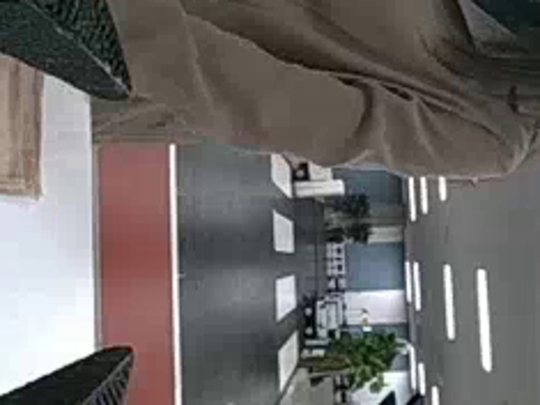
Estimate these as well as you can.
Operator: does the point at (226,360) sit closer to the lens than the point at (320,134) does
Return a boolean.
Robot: false
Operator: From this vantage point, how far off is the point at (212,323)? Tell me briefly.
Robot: The distance between the lens and the point at (212,323) is 3.86 meters.
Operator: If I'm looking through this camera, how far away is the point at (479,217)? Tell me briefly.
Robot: The estimated depth of the point at (479,217) from the camera is 6.13 meters.
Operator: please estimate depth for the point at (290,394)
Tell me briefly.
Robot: The estimated depth of the point at (290,394) from the camera is 6.91 meters.
